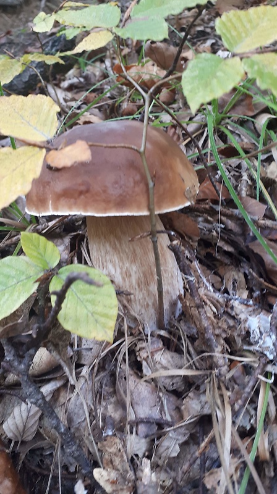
### what is distance of the white mushroom stem @ (135, 263) to the camera
Report lengths in mm.
363 mm.

### The curled dry leaf @ (28, 416) vs the green beech leaf @ (87, 304), which is nearer the lens?
The green beech leaf.

### what is distance between the white mushroom stem @ (135, 263) and the curled dry leaf @ (28, 416)
Report lengths in mm.
155 mm.

### Can you tell how far the mushroom @ (123, 207) is from the camera in mm?
294 mm.

### Give the range difference of the spot at (233, 388) relative to the spot at (32, 154). Report lengths in mm.
80 mm.

### From this vantage point, how far off is the dry stick @ (151, 194) in mm?
277 mm.

